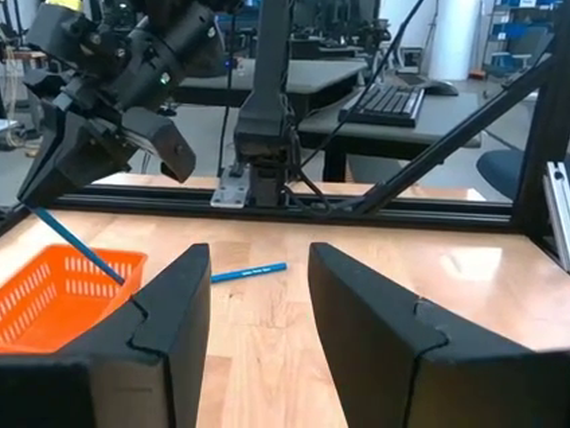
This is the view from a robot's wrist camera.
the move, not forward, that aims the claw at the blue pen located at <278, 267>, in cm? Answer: 5.4 centimetres to the right / 20.8 centimetres down.
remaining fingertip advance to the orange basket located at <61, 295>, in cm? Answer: 29.8 centimetres.
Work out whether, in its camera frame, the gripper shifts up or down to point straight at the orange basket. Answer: Down.
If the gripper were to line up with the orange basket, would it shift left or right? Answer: Left.
